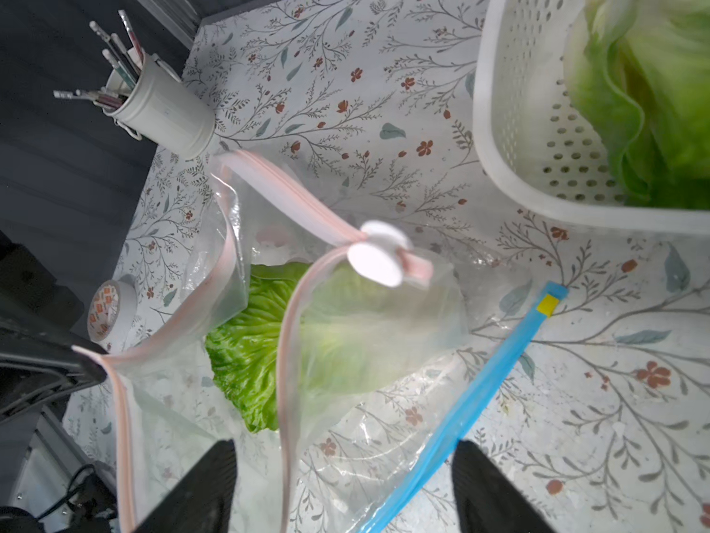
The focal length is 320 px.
- Tell me whether the white basket near (540, 148) is left or right of the end effector. Tell me briefly.
- Hmm, right.
- tcp to the white basket near (540, 148) along the approach axis, how far
Tell me briefly.
- I'd say 22.1 centimeters.
- Should the gripper go up or down in the onboard camera view so it's aimed squarely at the white basket near (540, 148)? Tell me briefly.
- Up.
